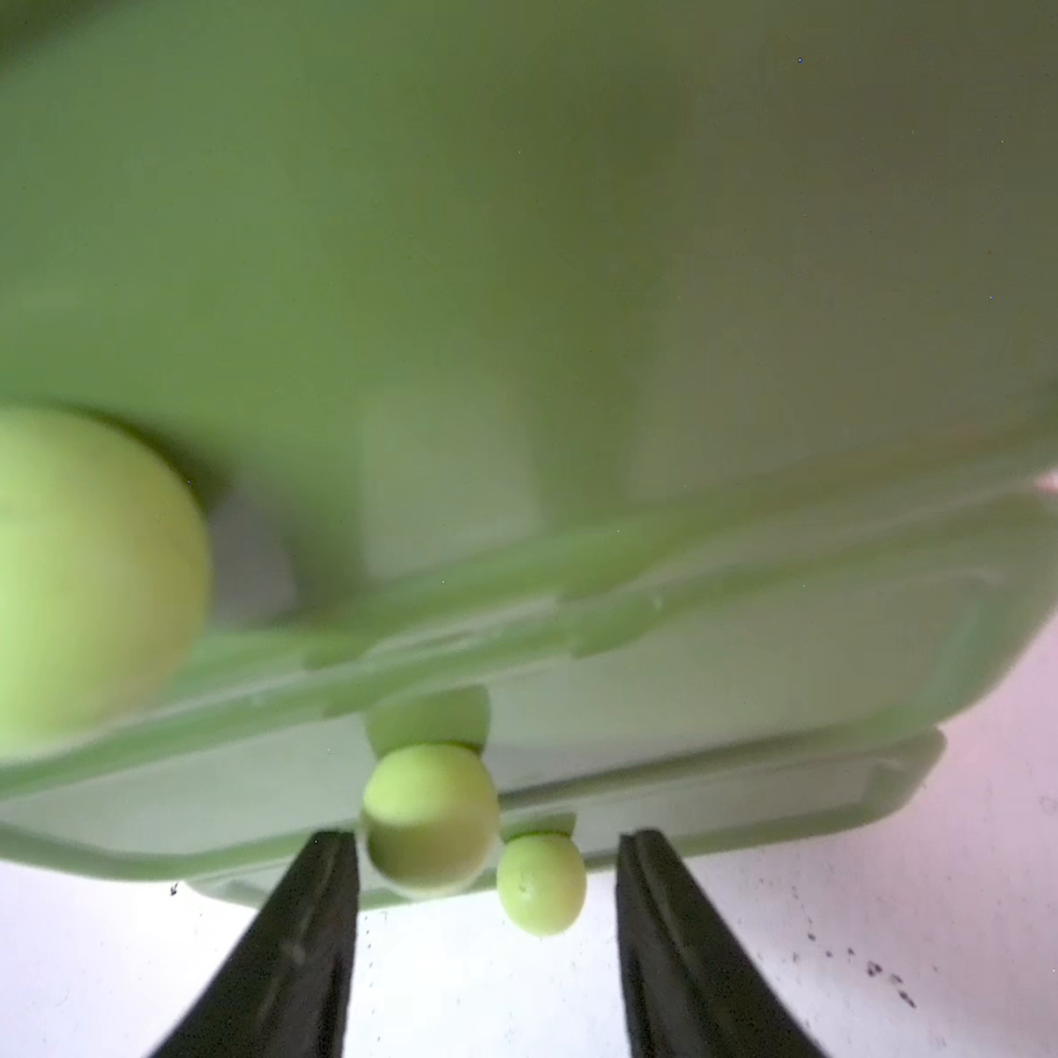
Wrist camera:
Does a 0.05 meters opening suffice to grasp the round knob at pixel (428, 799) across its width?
yes

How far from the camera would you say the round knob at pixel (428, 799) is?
Estimated at 0.097 meters.

